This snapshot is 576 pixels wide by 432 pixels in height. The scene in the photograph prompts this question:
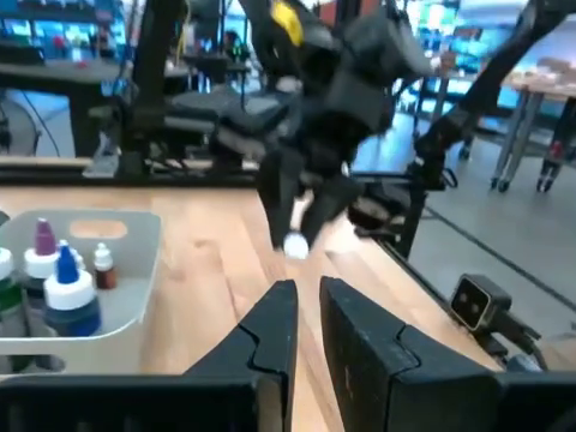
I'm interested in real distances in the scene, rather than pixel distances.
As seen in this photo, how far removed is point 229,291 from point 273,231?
0.150 m

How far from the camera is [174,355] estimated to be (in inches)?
12.93

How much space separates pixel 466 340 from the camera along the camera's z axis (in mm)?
394

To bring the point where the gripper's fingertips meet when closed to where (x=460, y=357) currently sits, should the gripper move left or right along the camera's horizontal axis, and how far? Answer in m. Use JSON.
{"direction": "right", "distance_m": 0.023}

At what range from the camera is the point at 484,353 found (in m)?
0.378

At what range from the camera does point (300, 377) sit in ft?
1.058

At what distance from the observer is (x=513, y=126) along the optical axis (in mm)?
3704

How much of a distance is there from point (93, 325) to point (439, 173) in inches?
29.91

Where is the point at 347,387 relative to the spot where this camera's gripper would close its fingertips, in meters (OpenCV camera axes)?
(0.008, 0.016, -0.027)

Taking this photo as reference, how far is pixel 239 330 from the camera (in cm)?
7.3

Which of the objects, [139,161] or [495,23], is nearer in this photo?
[139,161]

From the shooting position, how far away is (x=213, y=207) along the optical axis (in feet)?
2.108

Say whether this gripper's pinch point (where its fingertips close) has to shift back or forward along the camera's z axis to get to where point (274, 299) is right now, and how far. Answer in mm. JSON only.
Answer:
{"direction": "back", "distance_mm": 20}

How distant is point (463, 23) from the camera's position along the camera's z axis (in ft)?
13.450

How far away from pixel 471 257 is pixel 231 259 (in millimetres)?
2281

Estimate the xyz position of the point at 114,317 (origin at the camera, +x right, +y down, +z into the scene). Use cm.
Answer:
(-16.5, 9.7, 36.0)

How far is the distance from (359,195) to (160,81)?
439mm

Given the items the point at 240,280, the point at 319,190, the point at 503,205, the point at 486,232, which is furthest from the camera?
the point at 503,205

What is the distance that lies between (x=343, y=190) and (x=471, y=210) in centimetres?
322.5

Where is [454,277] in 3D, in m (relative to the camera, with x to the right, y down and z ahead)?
(0.900, 0.337, 2.147)

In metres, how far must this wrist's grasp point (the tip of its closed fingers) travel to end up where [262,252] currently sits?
0.408

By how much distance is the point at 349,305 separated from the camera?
0.086 meters

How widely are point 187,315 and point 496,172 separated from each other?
4.162 meters

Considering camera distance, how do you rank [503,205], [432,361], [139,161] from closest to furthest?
[432,361], [139,161], [503,205]

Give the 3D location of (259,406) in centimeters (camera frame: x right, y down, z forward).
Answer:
(-0.3, 1.8, 3.6)

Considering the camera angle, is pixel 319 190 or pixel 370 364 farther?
pixel 319 190

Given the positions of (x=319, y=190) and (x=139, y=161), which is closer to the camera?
(x=319, y=190)
